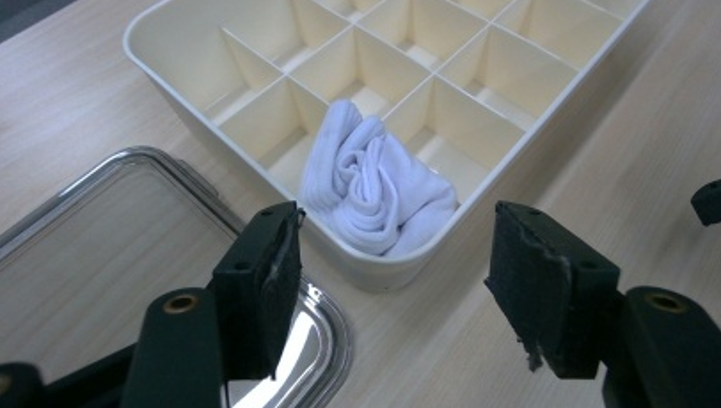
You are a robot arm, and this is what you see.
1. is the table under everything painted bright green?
no, the table is a light wood-grain color, not bright green.
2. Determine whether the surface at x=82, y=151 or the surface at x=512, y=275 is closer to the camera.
surface at x=512, y=275
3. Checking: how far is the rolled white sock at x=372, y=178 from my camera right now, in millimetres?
171
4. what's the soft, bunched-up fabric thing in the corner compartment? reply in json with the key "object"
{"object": "sock"}
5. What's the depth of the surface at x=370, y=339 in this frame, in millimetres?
205
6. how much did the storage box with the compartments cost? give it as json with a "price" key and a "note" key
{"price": null, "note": "can't tell the price from a photo"}
